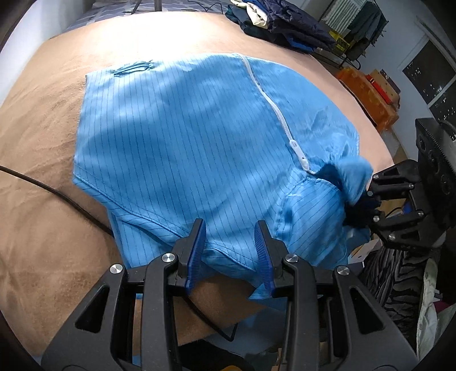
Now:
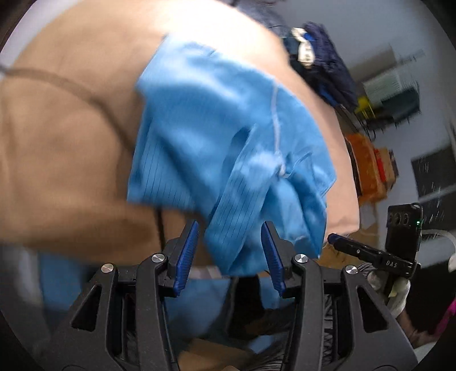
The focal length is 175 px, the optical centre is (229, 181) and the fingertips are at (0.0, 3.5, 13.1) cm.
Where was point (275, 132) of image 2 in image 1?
[277, 114]
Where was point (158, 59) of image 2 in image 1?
[89, 105]
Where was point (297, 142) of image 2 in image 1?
[307, 113]
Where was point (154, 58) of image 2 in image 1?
[85, 106]
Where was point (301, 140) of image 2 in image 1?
[309, 108]
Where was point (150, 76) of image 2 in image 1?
[86, 129]
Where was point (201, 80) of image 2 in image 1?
[151, 101]
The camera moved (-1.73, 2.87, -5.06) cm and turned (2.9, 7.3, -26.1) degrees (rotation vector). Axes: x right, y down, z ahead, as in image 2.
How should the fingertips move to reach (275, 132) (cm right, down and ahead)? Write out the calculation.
In image 1: (277, 114)
Lens distortion: small
With the camera's turn undone = (277, 114) rotated by (-2.9, -7.3, 26.1) degrees = (275, 147)
Shift in y = 147 - 132 = 15 px
Pixels from centre = 147 - 181 = -34 px
Depth = (focal length × move down - pixels from centre × move ahead) / shift = (175 × 2.87 - (-34) × (-5.06)) / 15 = (502.25 - 172.04) / 15 = 330.21 / 15 = 22.0 cm
Right of the camera ≈ 6.1 cm
Down from the camera ≈ -6.4 cm
Offset = (right, down, depth) - fingertips = (6.1, -6.4, 22.0) - (0.0, 3.5, 13.1) = (6.1, -9.9, 8.9) cm
Between the fingers? no
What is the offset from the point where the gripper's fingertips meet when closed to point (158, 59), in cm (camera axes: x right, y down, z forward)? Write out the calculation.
In image 1: (89, 105)
Lens distortion: too large to triangulate
Depth by eye ≈ 14.2 cm
Right of the camera ≈ -7.5 cm
Down from the camera ≈ -12.9 cm
Offset = (right, down, depth) - fingertips = (-7.5, -12.9, 14.2) - (0.0, 3.5, 13.1) = (-7.5, -16.4, 1.1) cm
Between the fingers? no
